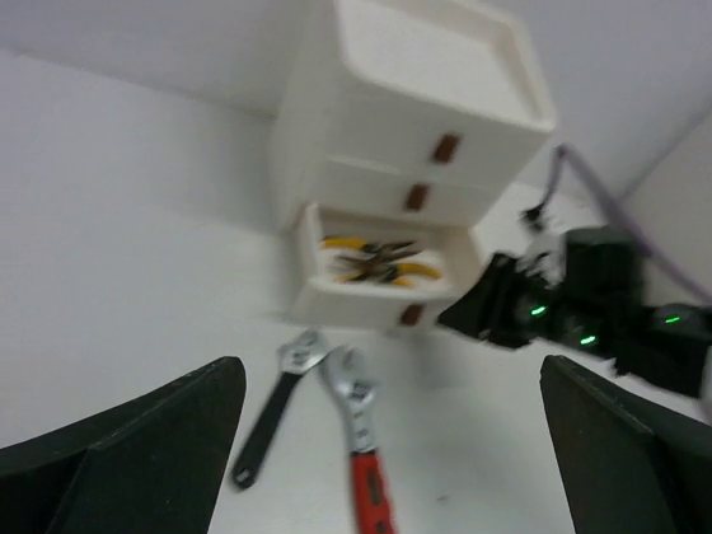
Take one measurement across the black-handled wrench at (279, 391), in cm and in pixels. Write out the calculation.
Actual size: about 18.0 cm
Edges: (231, 478), (314, 330)
Size in pixels = sqrt((314 - 231)^2 + (478 - 330)^2) = 170 px
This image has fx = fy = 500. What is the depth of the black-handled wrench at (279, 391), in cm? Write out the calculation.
Depth = focal length * actual size / size in pixels = 500 * 18.0 / 170 = 52.9 cm
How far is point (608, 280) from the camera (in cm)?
41.3
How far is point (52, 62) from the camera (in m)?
0.616
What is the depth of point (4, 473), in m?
0.067
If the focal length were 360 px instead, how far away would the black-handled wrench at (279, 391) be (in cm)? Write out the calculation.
Depth = focal length * actual size / size in pixels = 360 * 18.0 / 170 = 38.1 cm
